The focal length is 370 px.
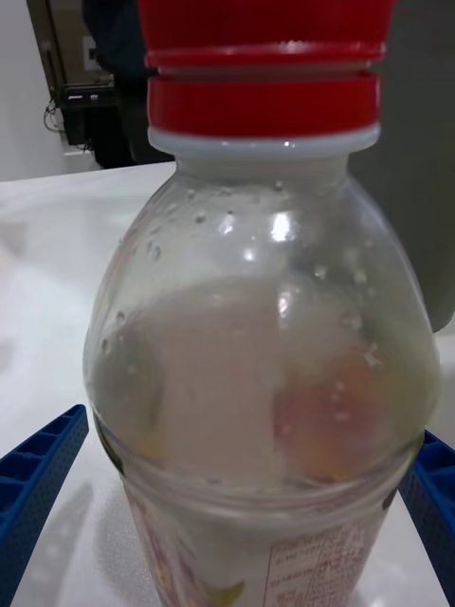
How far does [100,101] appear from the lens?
89.14 inches

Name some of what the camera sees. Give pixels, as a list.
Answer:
- bottle (256, 380)

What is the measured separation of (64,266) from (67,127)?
7.862ft

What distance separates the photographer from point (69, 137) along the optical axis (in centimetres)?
241.8

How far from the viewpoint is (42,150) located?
92.48 inches

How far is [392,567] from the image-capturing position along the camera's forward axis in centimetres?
16.9

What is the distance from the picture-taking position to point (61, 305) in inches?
13.89

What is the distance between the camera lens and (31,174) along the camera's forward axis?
2381 mm

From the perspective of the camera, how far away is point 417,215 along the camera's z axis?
0.24 metres

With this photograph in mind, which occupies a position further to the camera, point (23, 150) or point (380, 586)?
point (23, 150)

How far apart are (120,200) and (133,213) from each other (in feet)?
0.23

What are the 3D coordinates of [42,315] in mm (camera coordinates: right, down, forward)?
(-166, 8, 339)

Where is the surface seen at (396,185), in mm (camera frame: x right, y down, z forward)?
(107, -75, 229)

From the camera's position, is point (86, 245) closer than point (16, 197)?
Yes

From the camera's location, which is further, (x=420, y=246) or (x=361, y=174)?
(x=420, y=246)

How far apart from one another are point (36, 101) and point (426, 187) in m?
2.60

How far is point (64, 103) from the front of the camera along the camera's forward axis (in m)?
2.31

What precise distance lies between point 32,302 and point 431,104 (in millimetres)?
352
